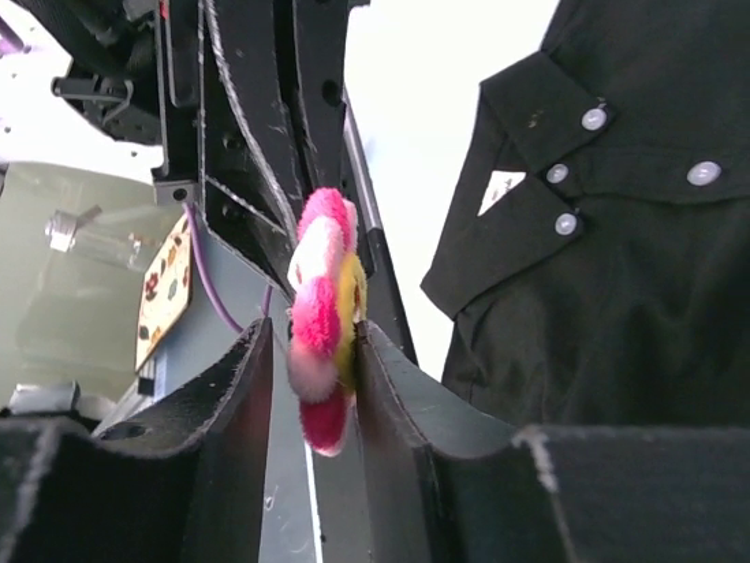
**Question:** Is the fingertip distance to the garment near x=590, y=269 shorter than 10in?
(A) Yes
(B) No
**Answer:** A

